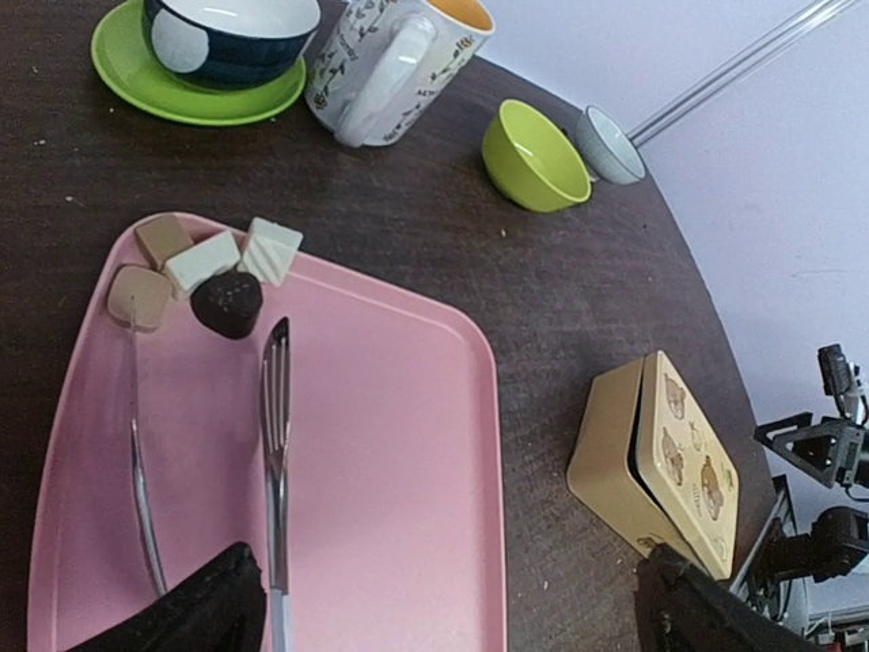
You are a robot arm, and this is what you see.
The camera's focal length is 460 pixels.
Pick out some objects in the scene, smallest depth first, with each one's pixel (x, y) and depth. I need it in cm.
silver knife: [143, 508]; 14.6 cm
beige candy: [139, 294]; 16.7 cm
beige candy: [162, 238]; 17.5 cm
silver fork: [276, 366]; 17.9 cm
dark blue bowl: [212, 44]; 18.2 cm
white chocolate: [216, 254]; 18.7 cm
dark brown chocolate: [230, 304]; 18.8 cm
green plate: [121, 57]; 19.3 cm
white chocolate: [270, 250]; 20.1 cm
white floral mug: [383, 63]; 20.6 cm
pink tray: [397, 531]; 21.1 cm
beige box: [648, 461]; 25.7 cm
yellow-green bowl: [527, 158]; 41.8 cm
light blue bowl: [602, 144]; 46.6 cm

